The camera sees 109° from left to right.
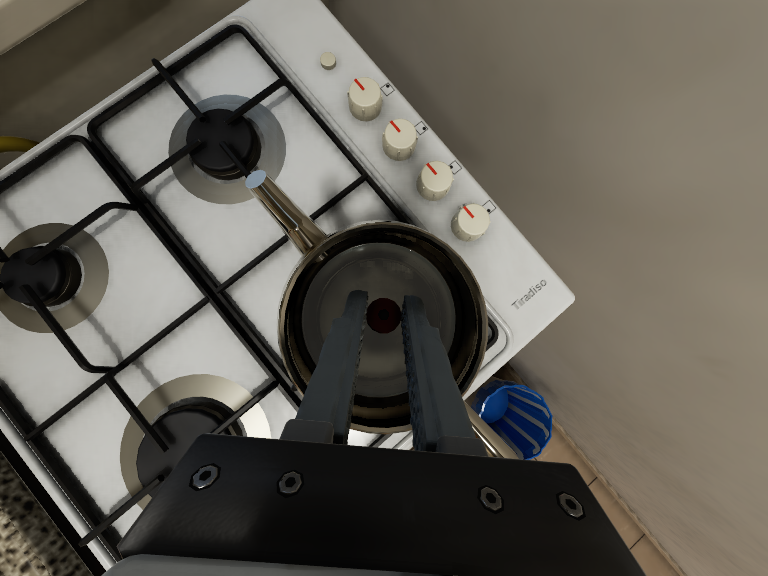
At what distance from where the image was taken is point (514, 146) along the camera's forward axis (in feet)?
1.217

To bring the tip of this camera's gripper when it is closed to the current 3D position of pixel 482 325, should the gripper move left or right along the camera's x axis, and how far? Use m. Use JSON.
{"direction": "right", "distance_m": 0.050}

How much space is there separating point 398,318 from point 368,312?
0.019m

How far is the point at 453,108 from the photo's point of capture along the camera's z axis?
0.416 meters

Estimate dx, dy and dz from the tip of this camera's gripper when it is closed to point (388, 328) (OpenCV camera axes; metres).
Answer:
(0.002, 0.014, -0.003)

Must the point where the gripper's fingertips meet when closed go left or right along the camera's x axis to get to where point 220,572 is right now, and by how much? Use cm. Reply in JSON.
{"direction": "left", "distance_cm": 2.3}

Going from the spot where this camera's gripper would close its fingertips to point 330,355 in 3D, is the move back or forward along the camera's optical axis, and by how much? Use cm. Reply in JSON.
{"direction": "back", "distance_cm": 6.7}

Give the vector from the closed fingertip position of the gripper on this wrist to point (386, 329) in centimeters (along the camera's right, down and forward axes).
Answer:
(0.1, 1.4, -0.4)

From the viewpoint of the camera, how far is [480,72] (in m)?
0.338

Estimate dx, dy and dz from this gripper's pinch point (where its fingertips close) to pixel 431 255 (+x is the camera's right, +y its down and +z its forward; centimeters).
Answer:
(4.0, -3.8, 6.4)

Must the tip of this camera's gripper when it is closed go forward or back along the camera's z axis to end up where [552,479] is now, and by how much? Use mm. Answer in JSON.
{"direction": "back", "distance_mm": 113}

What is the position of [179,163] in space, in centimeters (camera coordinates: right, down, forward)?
(-22.3, -13.6, 29.7)

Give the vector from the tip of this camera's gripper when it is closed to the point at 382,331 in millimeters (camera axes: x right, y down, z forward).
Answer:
(-1, 16, -4)

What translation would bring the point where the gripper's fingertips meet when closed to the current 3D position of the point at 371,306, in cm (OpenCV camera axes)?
(-0.8, 0.1, 0.1)

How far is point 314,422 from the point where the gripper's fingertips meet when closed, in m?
0.102

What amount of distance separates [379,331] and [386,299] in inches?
0.82

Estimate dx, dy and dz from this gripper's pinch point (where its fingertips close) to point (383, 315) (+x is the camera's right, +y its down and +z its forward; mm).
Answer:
(-1, 6, -1)

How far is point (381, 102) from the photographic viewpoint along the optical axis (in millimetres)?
302

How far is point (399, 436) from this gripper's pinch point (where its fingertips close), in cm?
18.7
